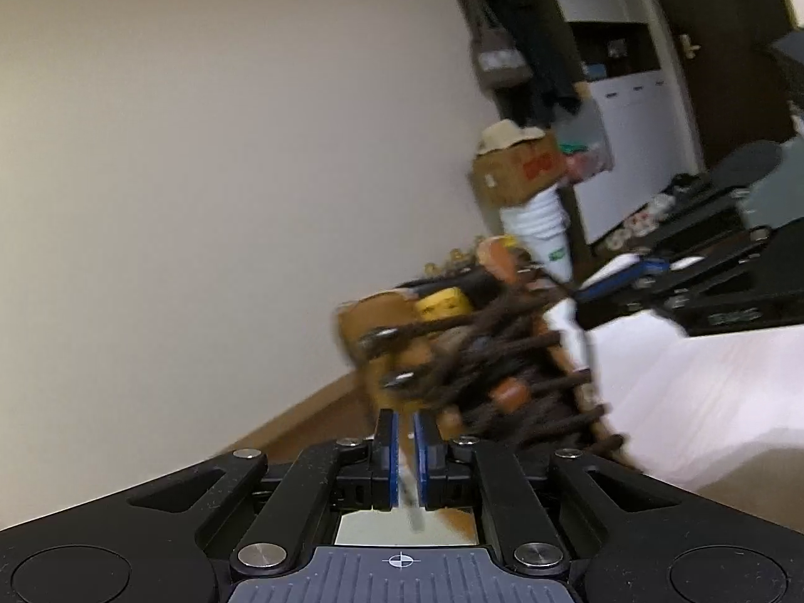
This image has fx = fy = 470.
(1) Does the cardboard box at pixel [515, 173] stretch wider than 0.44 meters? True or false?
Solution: False
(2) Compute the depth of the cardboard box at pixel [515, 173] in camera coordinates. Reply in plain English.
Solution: That's 2.02 meters.
